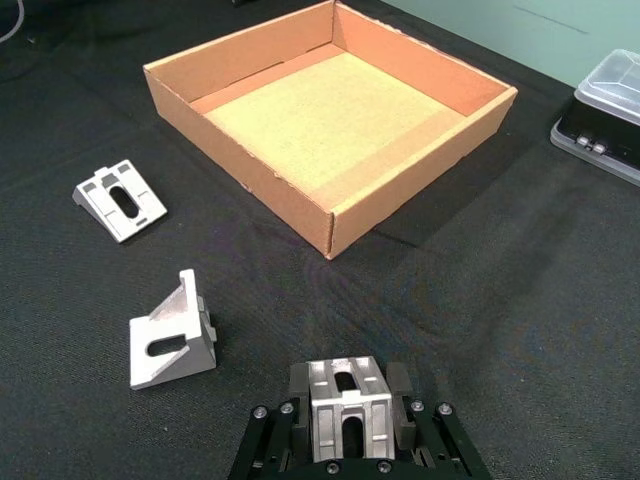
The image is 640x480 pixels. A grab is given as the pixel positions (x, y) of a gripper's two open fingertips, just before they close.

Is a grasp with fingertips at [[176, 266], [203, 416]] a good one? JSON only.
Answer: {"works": true}

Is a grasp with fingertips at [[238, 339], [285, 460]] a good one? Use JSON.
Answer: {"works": false, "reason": "slips"}

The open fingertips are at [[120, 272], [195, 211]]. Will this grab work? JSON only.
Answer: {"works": false, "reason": "misses"}

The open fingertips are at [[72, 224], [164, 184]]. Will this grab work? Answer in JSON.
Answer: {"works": true}

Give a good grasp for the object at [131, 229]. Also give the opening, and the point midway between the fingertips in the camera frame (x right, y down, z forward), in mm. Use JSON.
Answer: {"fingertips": [[78, 229], [158, 180]], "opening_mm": 58, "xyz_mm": [-127, -24, 249]}

